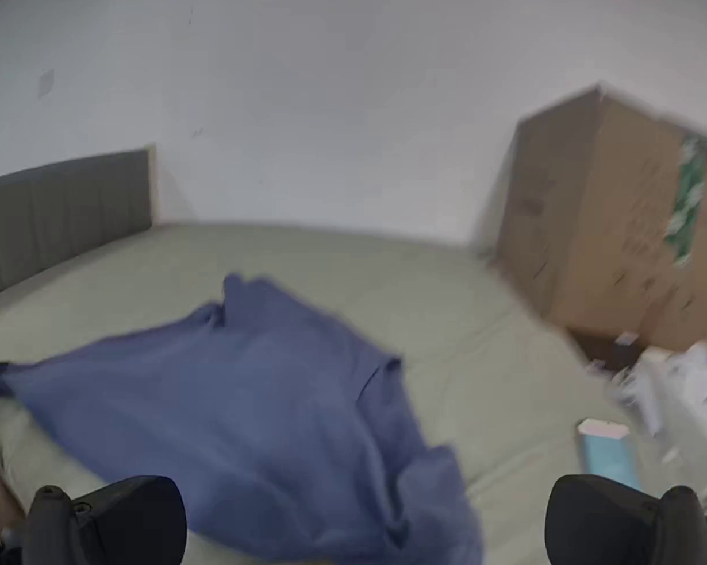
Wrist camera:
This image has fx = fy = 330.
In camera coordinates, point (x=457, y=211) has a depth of 44.7 in.
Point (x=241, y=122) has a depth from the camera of 44.9 in.
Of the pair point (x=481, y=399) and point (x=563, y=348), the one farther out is point (x=563, y=348).
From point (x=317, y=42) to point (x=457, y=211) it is 31.8 in.
